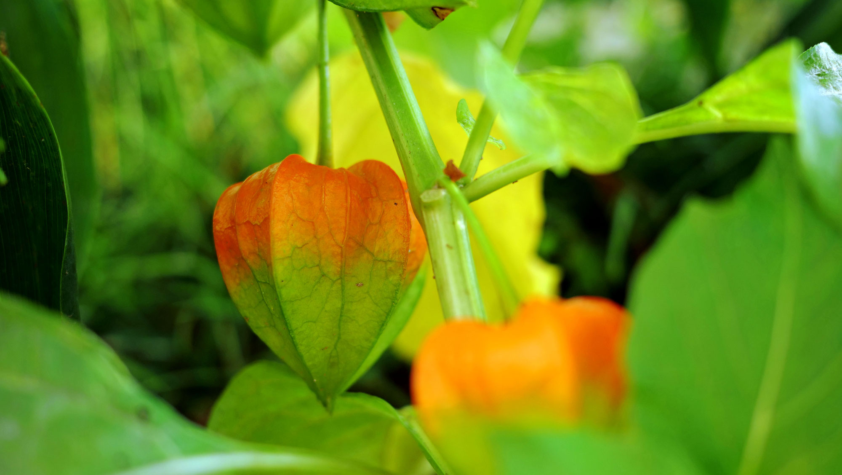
grip width for the orange-to-green gradient husk at pixel (316,261): 4.9 cm
required jaw opening for the thick green stem at pixel (421,169): 0.9 cm
the thick green stem at pixel (421,169) range from camera: 17.3 cm
